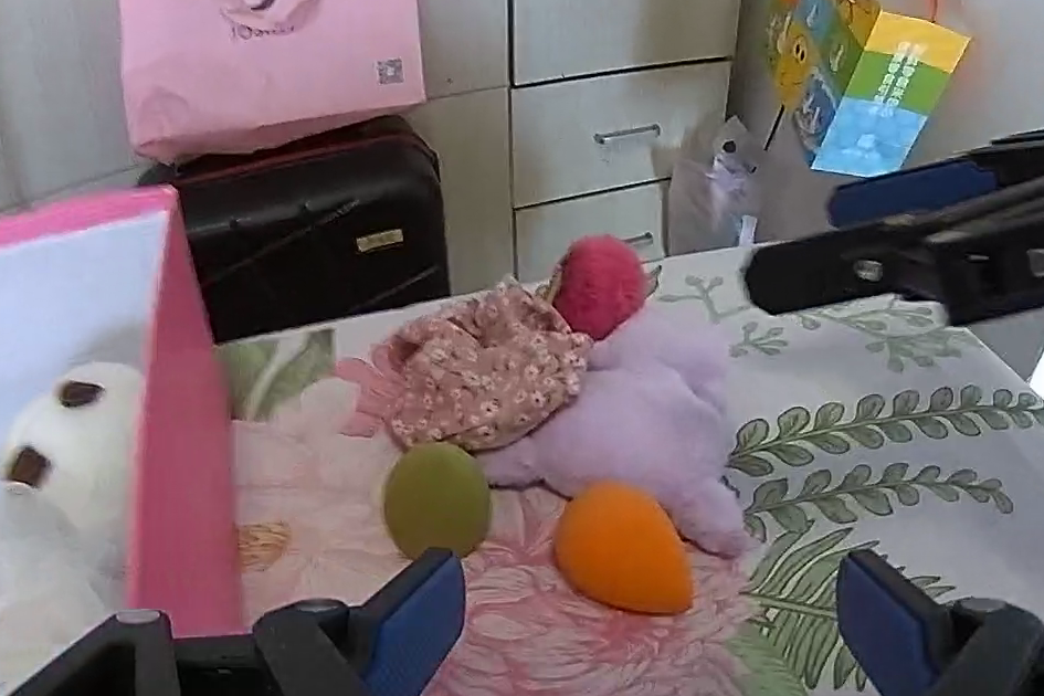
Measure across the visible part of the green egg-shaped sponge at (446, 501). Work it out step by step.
Actual size ~ 4.0 cm
Edge pixels: (382, 501), (492, 501)
Apparent size = 492 - 382 = 110 px
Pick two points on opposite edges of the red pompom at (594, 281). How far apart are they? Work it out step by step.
Actual size ~ 4.0 cm
Edge pixels: (566, 253), (631, 318)
Apparent size = sqrt((631 - 566)**2 + (318 - 253)**2) = 92 px
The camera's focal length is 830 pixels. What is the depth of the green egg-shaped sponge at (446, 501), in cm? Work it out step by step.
Distance from the camera = focal length * actual size / apparent size = 830 * 4.0 / 110 = 30.2 cm
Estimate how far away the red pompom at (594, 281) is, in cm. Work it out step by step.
Distance from the camera = focal length * actual size / apparent size = 830 * 4.0 / 92 = 36.1 cm
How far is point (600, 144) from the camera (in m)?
1.153
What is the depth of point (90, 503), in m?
0.233
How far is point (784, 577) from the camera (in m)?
0.302
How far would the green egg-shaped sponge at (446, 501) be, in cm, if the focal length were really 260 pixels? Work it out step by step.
Distance from the camera = focal length * actual size / apparent size = 260 * 4.0 / 110 = 9.5 cm
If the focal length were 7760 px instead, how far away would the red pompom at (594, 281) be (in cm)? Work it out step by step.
Distance from the camera = focal length * actual size / apparent size = 7760 * 4.0 / 92 = 337.4 cm
